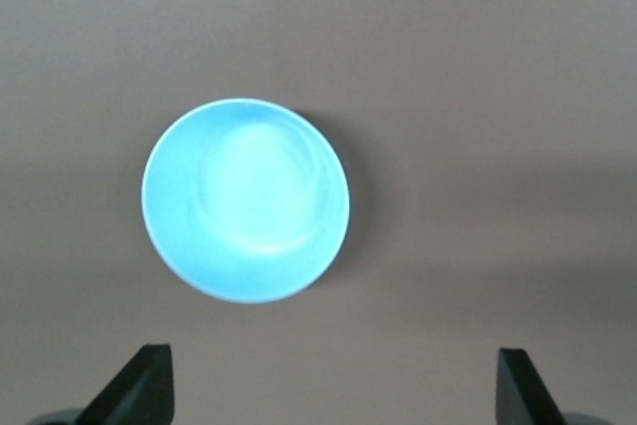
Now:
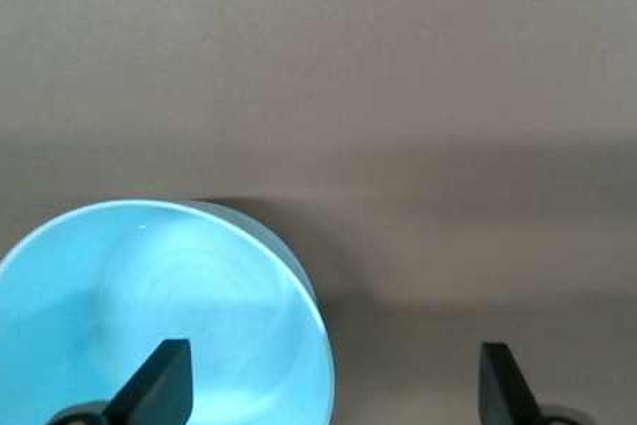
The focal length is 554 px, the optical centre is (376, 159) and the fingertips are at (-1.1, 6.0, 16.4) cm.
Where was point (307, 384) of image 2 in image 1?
[330, 227]
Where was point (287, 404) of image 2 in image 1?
[318, 237]
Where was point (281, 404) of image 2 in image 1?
[312, 241]
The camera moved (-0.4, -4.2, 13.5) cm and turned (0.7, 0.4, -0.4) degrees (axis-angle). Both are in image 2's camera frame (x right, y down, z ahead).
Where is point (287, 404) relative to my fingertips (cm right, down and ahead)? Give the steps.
Same point in image 1: (318, 237)
Lens distortion: small
Corrected for the turn = (318, 237) rotated by (-0.7, -0.4, 0.4) degrees = (313, 244)
Shift in y = 244 - 404 = -160 px
Pixels from centre = 244 - 159 = 85 px
Depth = (focal length * move down - pixels from centre * move ahead) / shift = (554 * (-4.2) - 85 * 13.5) / (-160) = (-2326.8 - 1147.5) / (-160) = -3474.3 / (-160) = 21.7 cm
Right of the camera = (x - centre x) * depth / focal length = (287 - 376) * 21.7 / 554 = -3.5 cm
Down from the camera = (y - centre y) * depth / focal length = (404 - 159) * 21.7 / 554 = 9.6 cm
From the fingertips = (right, down, depth) - fingertips = (-3.5, 9.6, 21.7) - (-1.1, 6.0, 16.4) = (-2.4, 3.6, 5.3) cm
Between the fingers? no
